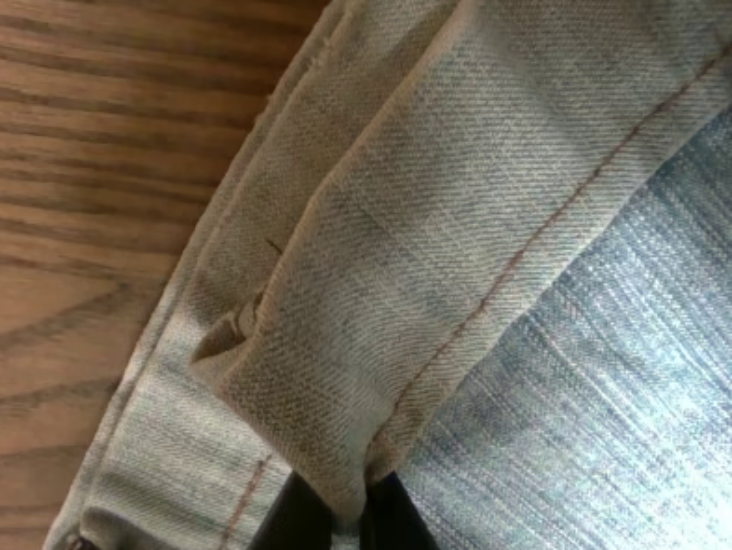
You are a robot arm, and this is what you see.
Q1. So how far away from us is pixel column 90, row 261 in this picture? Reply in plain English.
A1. From where the picture was taken, pixel column 90, row 261 is about 10.3 centimeters away.

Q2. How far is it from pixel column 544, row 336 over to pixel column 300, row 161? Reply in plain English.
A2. The real-world distance between pixel column 544, row 336 and pixel column 300, row 161 is approximately 5.1 centimeters.

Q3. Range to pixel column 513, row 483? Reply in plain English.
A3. The camera sees pixel column 513, row 483 at a depth of 11.6 centimeters.

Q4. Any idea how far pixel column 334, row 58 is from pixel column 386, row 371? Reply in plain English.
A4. Between pixel column 334, row 58 and pixel column 386, row 371, the distance is 5.0 centimeters.

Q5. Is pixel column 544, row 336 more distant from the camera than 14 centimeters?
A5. No

